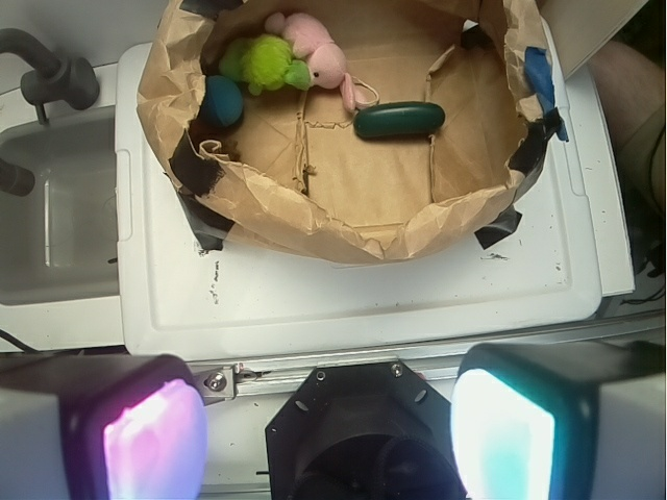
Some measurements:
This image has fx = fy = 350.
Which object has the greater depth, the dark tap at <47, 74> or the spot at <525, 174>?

The dark tap at <47, 74> is further.

